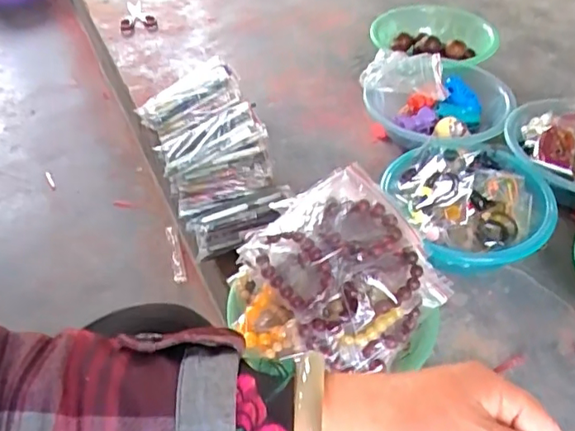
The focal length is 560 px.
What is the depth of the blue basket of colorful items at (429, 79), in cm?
93.0
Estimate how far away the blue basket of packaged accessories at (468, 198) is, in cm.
75.7
